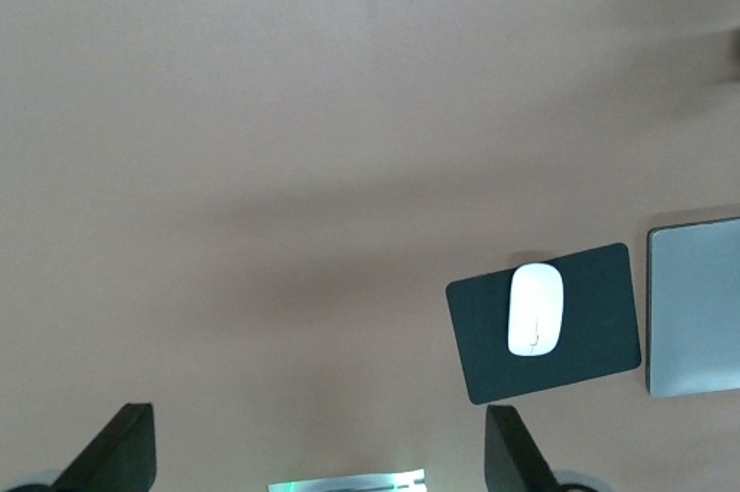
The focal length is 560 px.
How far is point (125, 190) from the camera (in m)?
0.592
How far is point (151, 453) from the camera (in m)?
0.147
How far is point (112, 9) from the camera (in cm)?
54.5
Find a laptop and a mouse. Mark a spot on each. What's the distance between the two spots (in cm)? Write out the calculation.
Laptop: pixel (730, 280), depth ≈ 61.9 cm
Mouse: pixel (536, 290), depth ≈ 61.1 cm
Offset across the image ≈ 22.0 cm
Depth offset = 61.9 − 61.1 = 0.8 cm
Straight-line distance = √(offset across the image² + depth offset²) = √(22.0² + 0.8²) = 22.0 cm
